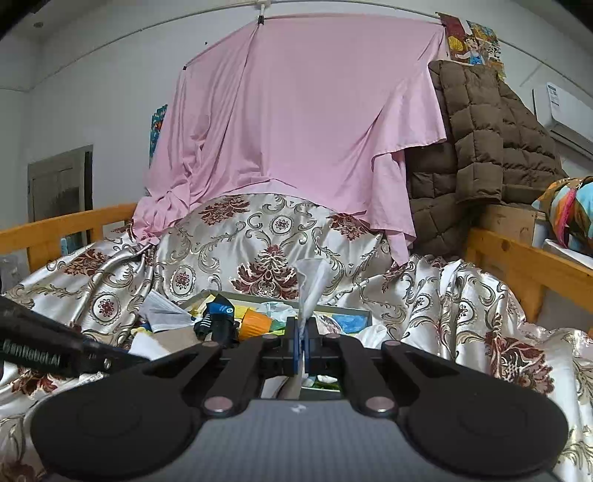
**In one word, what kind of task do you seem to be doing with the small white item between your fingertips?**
Grasping

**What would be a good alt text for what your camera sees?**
A black gripper reaches towards a box of assorted items on a patterned cloth, with a pink sheet hanging behind.

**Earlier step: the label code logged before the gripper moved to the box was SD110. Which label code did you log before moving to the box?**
The label code logged was SD110.

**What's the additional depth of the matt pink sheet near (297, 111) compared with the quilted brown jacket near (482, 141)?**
That's about 50.1 cm.

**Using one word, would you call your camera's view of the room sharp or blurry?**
Sharp

